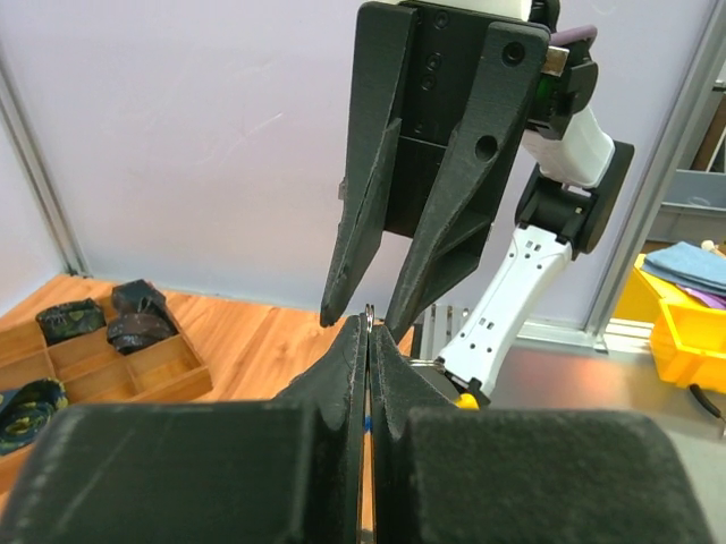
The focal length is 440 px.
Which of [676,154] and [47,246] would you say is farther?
[47,246]

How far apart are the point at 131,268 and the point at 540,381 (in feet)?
2.639

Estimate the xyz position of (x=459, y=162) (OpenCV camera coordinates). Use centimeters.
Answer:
(3.3, -4.1, 16.0)

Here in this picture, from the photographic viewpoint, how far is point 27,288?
82.0 cm

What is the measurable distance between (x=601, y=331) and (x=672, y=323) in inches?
4.34

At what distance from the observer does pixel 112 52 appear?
670mm

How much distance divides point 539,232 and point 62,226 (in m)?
0.869

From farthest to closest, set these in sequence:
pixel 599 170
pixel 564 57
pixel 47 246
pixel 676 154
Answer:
pixel 47 246, pixel 676 154, pixel 599 170, pixel 564 57

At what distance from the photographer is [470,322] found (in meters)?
0.494

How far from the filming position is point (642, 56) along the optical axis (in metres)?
0.555

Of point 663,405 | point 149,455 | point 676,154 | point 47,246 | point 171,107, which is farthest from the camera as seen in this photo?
point 47,246

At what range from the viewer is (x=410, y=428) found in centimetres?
3.7

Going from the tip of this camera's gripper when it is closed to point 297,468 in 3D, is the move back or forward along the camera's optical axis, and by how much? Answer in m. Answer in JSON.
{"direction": "back", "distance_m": 0.116}

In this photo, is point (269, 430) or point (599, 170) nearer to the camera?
point (269, 430)

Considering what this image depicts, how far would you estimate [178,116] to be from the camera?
709 mm

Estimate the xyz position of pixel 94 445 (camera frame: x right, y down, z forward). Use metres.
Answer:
(-0.021, 0.013, 0.033)

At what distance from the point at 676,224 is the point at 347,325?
2123 mm

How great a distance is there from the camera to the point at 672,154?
0.601 m

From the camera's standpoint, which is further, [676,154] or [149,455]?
[676,154]

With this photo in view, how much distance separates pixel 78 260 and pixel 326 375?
0.998 m

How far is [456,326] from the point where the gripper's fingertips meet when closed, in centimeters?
65.6

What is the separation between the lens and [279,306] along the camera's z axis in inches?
34.70

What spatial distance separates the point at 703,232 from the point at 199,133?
6.525 feet

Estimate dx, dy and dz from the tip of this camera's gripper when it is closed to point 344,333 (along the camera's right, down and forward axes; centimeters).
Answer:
(-0.7, -0.2, -2.3)

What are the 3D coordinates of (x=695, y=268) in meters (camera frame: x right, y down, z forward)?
(0.828, -0.020, 1.113)

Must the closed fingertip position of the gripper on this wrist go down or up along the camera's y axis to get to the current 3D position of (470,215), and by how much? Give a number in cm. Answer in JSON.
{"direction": "up", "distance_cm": 4.5}

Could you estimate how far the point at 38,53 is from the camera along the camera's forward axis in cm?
68.9
